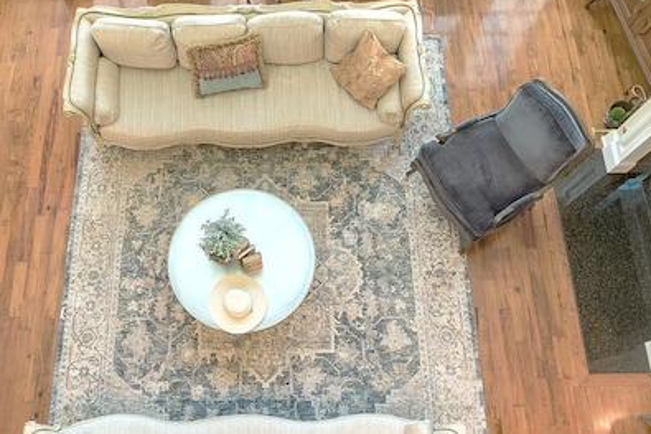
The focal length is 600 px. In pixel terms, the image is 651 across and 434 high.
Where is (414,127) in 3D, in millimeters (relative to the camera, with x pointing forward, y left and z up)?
(4421, -630, 644)

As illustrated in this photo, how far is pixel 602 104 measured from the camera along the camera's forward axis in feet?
15.2

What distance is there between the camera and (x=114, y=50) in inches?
147

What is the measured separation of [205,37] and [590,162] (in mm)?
2815

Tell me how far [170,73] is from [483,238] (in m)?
2.36

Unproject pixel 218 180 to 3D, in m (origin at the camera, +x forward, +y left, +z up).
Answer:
(4.12, 0.75, 0.25)

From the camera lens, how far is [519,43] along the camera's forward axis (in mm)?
4812

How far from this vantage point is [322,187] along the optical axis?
13.7 ft

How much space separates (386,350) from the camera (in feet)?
12.5

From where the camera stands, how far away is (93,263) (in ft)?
12.7

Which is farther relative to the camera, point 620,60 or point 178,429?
point 620,60

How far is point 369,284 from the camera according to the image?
396cm

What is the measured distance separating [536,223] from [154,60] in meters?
2.77

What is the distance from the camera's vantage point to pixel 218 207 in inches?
139

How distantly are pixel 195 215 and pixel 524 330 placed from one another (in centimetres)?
219

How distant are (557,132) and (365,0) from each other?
6.86ft

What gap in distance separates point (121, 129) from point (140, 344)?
4.50 feet

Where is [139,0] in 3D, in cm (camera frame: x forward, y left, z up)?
(478, 153, 178)

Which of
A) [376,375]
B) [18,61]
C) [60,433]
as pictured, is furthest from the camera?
[18,61]

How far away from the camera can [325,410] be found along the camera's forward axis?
144 inches

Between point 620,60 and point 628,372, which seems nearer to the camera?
point 628,372

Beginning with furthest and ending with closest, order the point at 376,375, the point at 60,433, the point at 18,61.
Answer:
the point at 18,61 > the point at 376,375 > the point at 60,433

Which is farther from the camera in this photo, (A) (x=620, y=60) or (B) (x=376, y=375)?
(A) (x=620, y=60)
